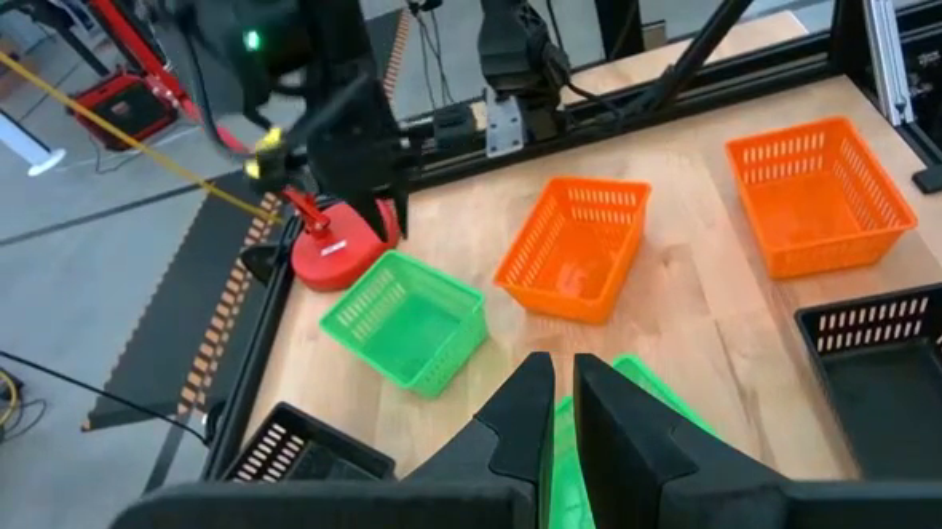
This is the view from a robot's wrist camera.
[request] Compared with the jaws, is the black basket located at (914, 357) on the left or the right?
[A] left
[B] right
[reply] B
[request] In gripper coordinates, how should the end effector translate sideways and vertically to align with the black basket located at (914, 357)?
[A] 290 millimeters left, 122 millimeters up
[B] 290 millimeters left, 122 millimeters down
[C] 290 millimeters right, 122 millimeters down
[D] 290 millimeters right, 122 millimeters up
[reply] C
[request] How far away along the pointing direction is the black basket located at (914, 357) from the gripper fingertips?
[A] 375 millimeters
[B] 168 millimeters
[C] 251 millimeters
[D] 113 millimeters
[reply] C
